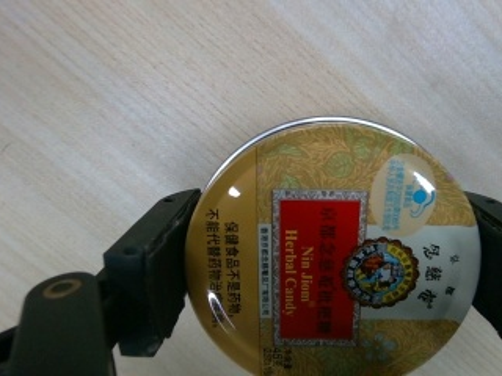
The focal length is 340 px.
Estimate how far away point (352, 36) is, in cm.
10.0
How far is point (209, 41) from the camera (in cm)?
10.0
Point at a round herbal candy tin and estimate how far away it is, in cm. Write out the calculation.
Pixel: (333, 251)
Opposite edges: (187, 245), (479, 245)
Size in pixels = 479 - 187 = 292 px
Real size ≈ 6.1 cm
Distance from the camera = focal length × real size / size in pixels = 340 × 6.1 / 292 = 7.1 cm
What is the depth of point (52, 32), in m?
0.10
